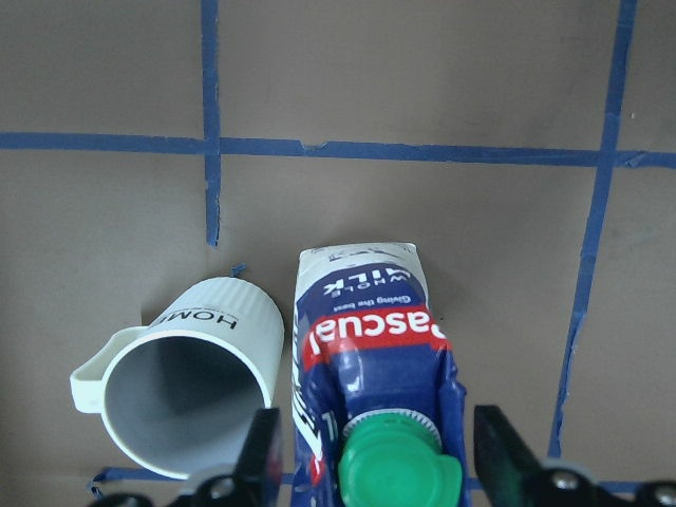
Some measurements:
In which direction and by how much should the end effector translate sideways to align with the cup at (200, 370)? Give it in millimeters. No need to be exact. Number only. Positive means right.
=> -107
In which direction and by how much should the end effector translate sideways to align with the milk at (365, 305)? Give it in millimeters. No need to be exact. Number only. Positive means right.
=> -3
How far forward of the tool tip is the cup at (200, 370), along the tool axis? Give it in millimeters. No need to be exact. Number only.
=> 168
How far should I advance the hand so its fingertips are level with the milk at (365, 305)? Give it in millimeters. No need to be exact. Number only.
=> 13
